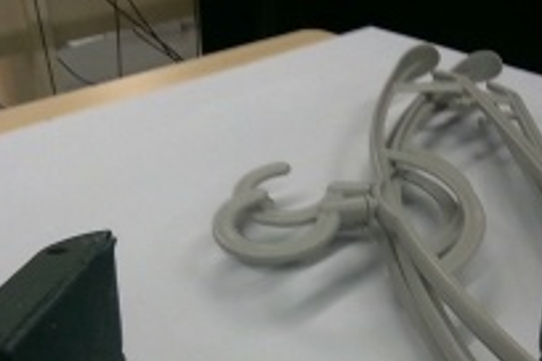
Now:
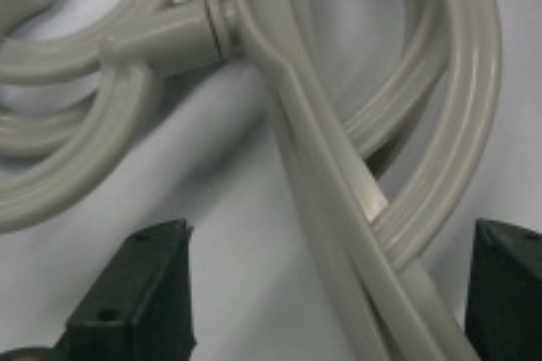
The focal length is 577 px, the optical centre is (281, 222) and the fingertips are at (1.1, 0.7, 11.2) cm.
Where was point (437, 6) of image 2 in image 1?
[459, 214]
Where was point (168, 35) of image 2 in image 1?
[349, 204]
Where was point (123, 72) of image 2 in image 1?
[328, 214]
